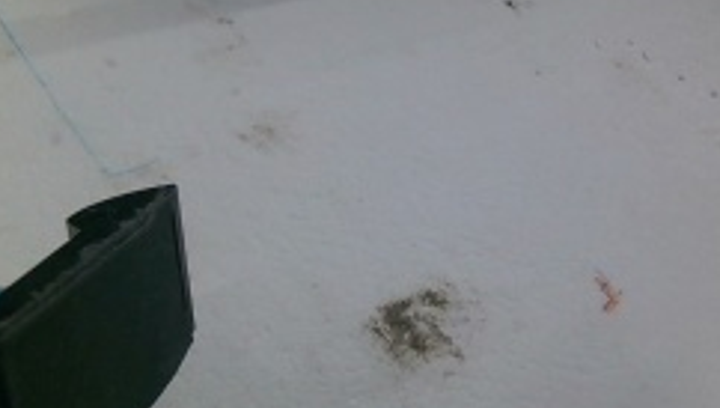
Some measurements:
> Pixel [290, 311] and pixel [474, 78]: how much farther off is the second one? In metres, please. No need to be exact. Number only.
0.07
> Please report the distance between the lens and pixel [528, 135]. In metres, please. No need to be exact. Number only.
0.22
> Can you tell how far pixel [322, 138] is from the camera? In metres, please. No need to be exact. Number only.
0.20
> Verify: pixel [608, 153] has smaller depth from the camera than pixel [531, 299]. Answer yes or no.
No.
> What is the Euclidean distance between pixel [465, 215] and pixel [608, 153]? In metres, please. No need to be exact. Number only.
0.07
